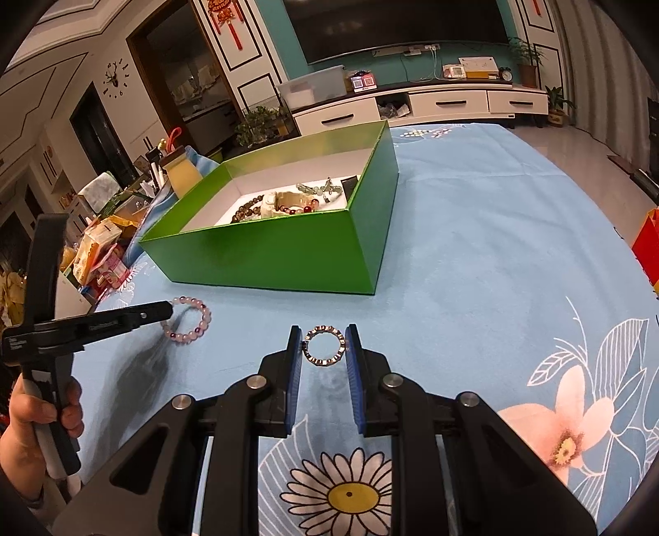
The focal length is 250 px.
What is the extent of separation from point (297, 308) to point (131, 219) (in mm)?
585

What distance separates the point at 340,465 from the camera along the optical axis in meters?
0.106

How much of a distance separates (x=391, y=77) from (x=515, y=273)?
2.077m

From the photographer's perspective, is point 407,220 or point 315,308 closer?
point 315,308

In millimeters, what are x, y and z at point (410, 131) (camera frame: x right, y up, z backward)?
(162, 263, -419)

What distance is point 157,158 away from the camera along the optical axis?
495mm

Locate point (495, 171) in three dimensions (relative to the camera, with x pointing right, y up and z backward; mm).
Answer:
(212, 120, -247)

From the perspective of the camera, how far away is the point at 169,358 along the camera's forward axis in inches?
7.83

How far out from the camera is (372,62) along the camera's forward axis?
4.794ft

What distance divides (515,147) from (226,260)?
428mm

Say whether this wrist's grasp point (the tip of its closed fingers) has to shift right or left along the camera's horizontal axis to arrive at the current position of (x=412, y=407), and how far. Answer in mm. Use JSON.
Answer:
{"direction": "right", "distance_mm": 24}

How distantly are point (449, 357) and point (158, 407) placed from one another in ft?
0.758

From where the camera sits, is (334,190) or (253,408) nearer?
(253,408)

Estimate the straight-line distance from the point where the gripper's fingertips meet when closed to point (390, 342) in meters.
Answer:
0.047

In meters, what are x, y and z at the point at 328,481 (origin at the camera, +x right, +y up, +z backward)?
(0.001, -0.114, -0.100)

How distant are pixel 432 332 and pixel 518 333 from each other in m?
0.059

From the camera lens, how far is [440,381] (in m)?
0.123

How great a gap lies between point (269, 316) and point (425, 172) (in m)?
0.252

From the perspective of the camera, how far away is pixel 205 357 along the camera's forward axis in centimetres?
18.8

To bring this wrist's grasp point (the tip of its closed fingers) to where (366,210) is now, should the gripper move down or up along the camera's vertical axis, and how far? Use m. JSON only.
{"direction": "up", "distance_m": 0.075}

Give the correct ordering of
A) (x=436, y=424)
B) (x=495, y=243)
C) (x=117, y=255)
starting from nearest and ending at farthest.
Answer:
(x=436, y=424) < (x=495, y=243) < (x=117, y=255)

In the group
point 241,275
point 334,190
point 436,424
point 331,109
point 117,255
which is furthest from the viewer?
point 331,109

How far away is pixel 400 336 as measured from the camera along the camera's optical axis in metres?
0.152

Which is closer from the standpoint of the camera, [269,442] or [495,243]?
[269,442]

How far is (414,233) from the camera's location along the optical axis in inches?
8.46

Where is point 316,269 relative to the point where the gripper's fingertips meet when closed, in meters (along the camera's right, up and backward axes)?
(-0.007, 0.036, -0.050)

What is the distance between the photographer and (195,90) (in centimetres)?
294.4
